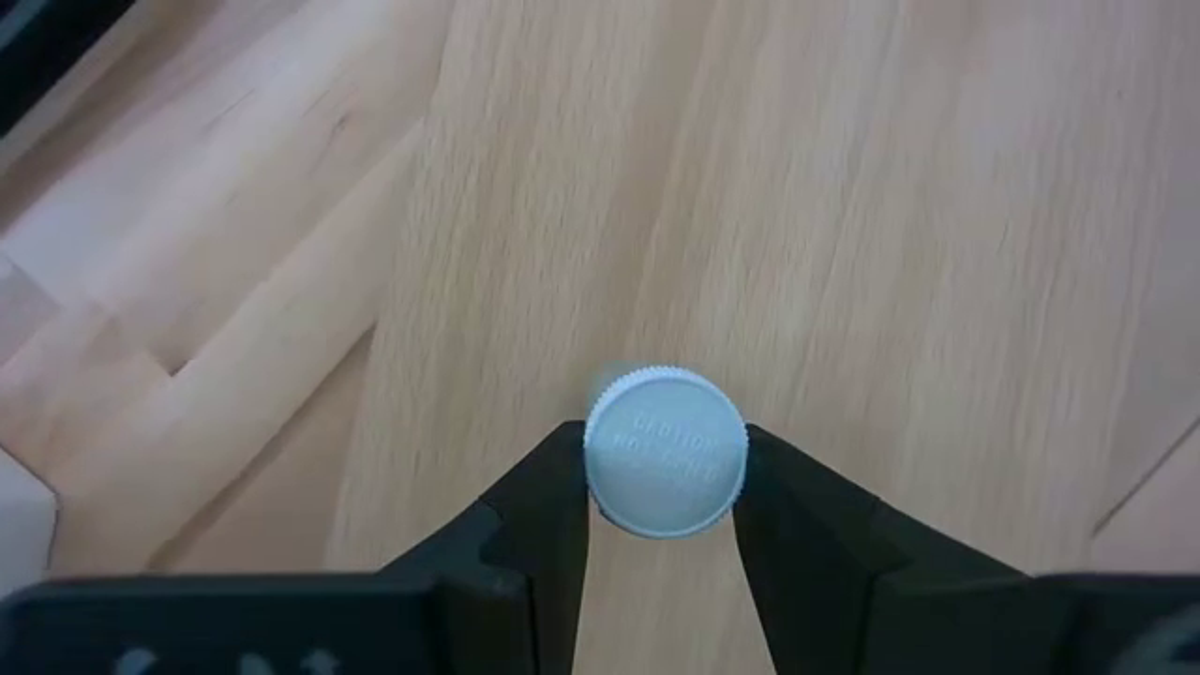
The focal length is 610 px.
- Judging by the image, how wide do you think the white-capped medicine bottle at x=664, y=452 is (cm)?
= 2.5
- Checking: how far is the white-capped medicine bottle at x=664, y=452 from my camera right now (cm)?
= 9.5
